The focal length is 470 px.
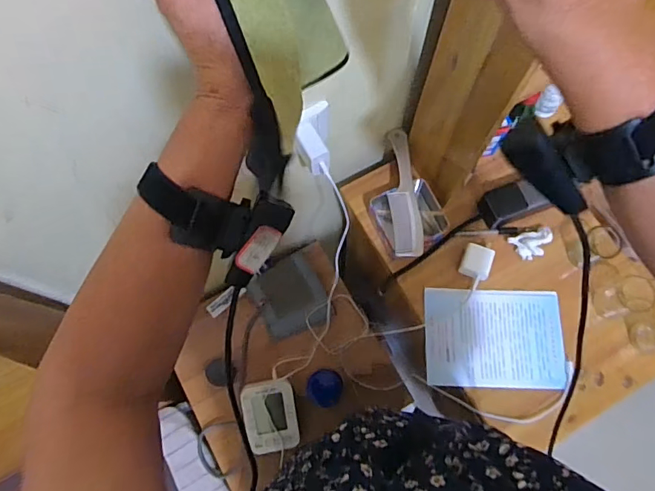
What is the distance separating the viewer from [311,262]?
1043 millimetres

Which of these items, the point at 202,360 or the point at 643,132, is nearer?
the point at 643,132

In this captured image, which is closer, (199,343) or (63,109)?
(63,109)

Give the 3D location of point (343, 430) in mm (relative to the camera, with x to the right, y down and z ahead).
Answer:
(16, 186, 476)

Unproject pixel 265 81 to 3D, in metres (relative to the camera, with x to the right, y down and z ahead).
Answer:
(-0.038, -0.100, 0.290)

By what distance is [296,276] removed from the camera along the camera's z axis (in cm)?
102.5

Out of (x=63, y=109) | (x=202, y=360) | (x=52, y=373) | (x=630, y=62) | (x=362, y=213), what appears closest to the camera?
(x=630, y=62)

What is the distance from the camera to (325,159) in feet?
2.04

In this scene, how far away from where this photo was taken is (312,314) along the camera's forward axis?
1006 millimetres

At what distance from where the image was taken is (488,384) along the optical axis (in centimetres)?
70.5

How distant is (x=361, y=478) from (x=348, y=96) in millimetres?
477

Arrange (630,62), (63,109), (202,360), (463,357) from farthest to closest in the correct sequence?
(202,360) → (463,357) → (63,109) → (630,62)

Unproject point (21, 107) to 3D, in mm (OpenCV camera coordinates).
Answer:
(-271, -122, 419)

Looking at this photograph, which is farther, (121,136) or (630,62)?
(121,136)

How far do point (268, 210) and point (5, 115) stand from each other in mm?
263

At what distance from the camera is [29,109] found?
1.394ft

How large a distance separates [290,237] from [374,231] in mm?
284

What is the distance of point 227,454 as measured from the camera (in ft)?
3.10

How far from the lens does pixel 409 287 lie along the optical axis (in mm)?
766

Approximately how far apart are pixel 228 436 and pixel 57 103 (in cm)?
73.1

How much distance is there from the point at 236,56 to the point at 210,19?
0.02 meters

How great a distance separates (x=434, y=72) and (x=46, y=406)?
1.829 ft

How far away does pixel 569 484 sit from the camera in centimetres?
30.3
